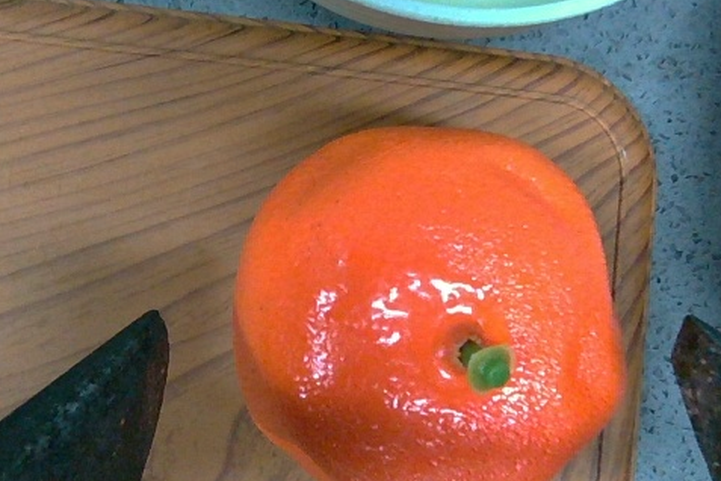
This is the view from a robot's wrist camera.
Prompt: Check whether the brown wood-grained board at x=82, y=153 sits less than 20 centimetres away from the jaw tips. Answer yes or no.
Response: yes

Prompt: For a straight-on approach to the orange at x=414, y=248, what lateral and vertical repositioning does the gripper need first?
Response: left 0.2 centimetres / up 1.8 centimetres

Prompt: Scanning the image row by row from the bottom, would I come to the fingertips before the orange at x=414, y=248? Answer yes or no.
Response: yes

